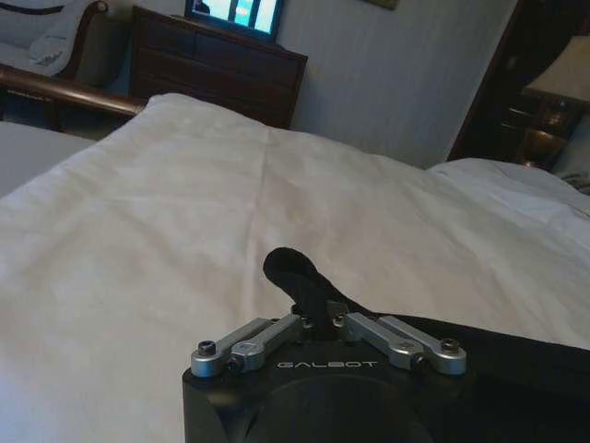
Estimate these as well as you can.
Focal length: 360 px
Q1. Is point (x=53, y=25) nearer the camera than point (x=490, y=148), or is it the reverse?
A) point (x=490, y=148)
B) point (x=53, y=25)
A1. B

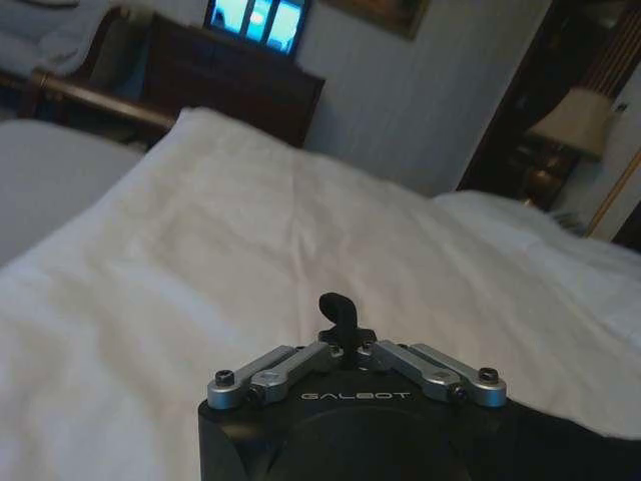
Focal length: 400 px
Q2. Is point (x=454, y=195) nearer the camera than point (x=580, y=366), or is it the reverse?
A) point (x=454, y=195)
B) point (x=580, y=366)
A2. B

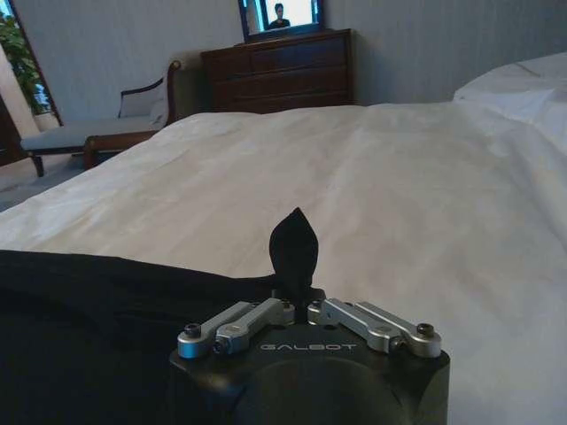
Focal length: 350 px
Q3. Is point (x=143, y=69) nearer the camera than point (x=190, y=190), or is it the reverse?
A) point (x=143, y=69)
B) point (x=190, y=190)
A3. B

